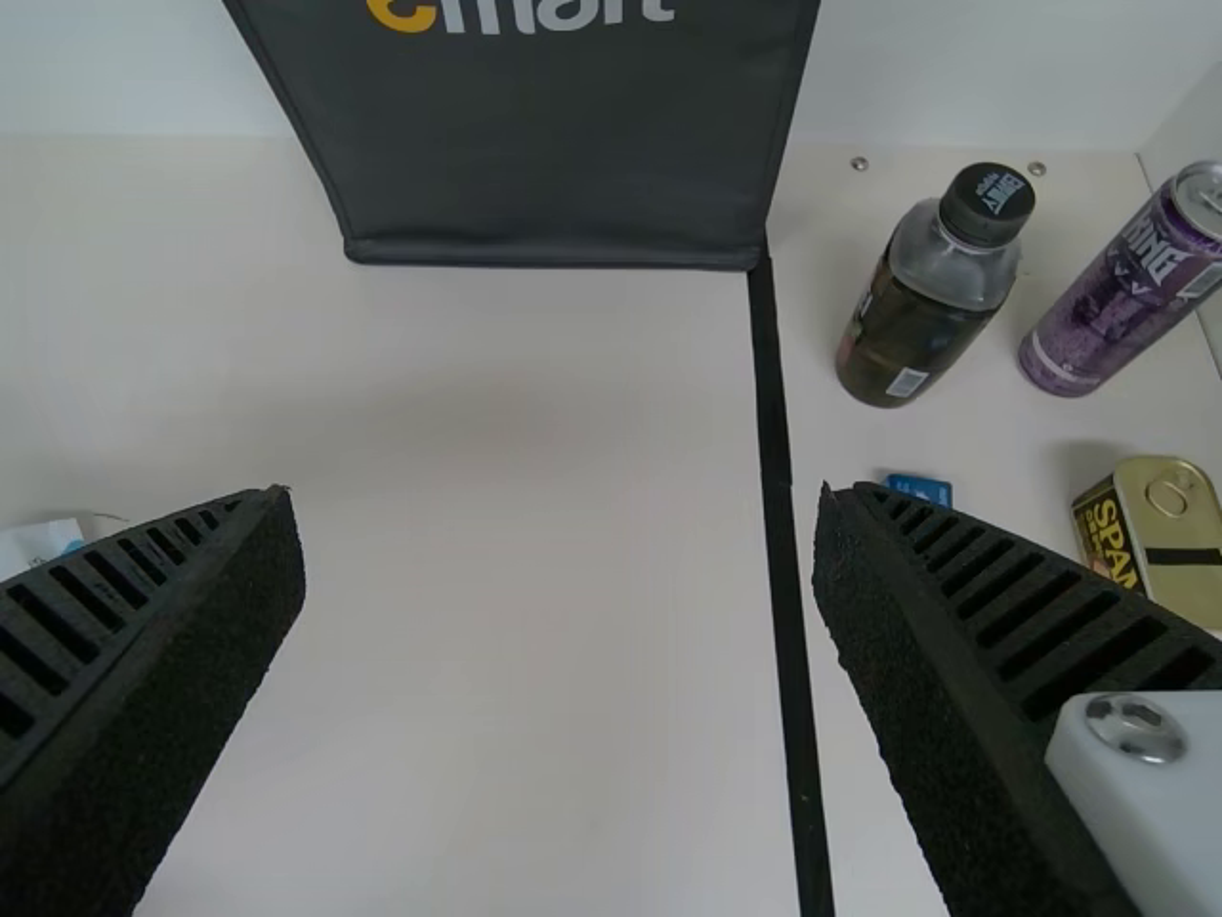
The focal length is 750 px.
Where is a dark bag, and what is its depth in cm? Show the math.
Location: (556, 155)
Edge pixels: (296, 135), (785, 135)
Apparent span = 785 − 296 = 489 px
Real span ≈ 29.1 cm
Depth = focal length × real span / apparent span = 750 × 29.1 / 489 = 44.6 cm
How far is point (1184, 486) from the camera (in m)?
0.43
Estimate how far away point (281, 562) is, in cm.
10.5
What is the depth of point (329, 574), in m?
0.45
